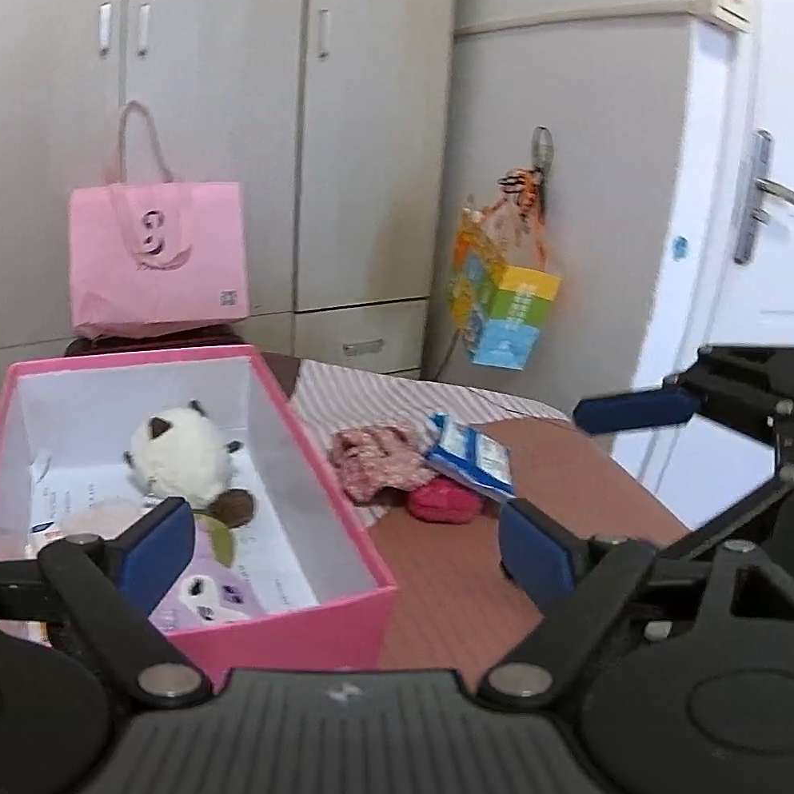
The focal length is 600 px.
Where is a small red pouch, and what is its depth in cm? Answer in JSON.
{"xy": [443, 503], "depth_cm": 46.3}
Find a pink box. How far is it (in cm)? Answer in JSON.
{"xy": [335, 539], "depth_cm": 33.3}
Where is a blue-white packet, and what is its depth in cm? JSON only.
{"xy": [471, 459], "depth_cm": 48.5}
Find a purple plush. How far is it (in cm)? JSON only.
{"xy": [207, 591], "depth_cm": 33.2}
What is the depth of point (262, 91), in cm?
106.2
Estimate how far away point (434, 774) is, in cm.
4.5
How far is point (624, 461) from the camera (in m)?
0.916
